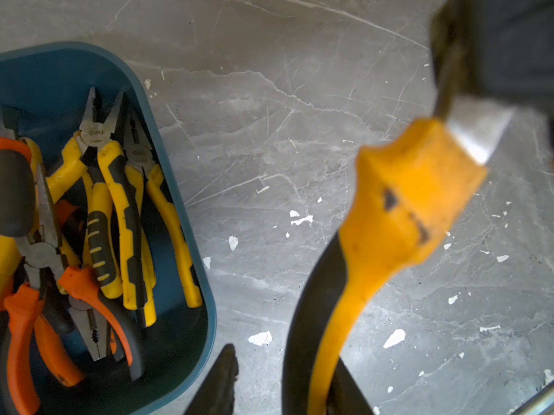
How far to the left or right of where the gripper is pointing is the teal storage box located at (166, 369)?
Left 84 millimetres

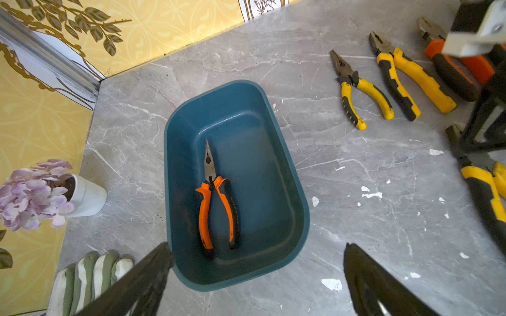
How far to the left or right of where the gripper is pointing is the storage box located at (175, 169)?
Left 115 millimetres

